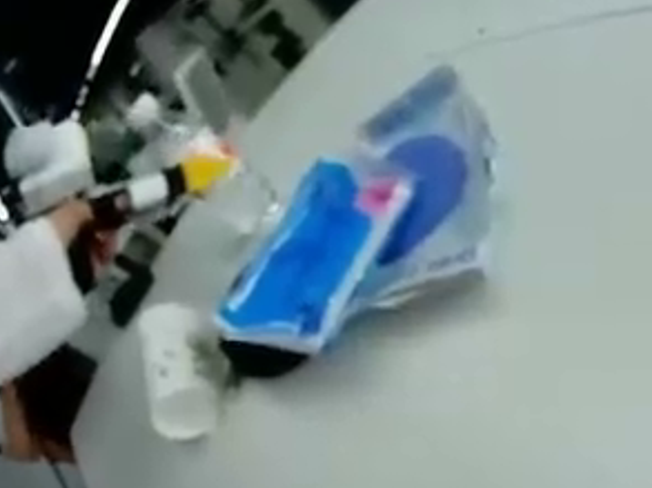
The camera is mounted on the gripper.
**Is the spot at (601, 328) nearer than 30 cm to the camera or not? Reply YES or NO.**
YES

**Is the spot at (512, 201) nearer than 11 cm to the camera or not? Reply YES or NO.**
NO

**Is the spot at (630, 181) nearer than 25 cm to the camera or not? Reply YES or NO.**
YES

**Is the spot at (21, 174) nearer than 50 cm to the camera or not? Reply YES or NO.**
YES

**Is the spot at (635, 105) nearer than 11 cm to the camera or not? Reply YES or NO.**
NO

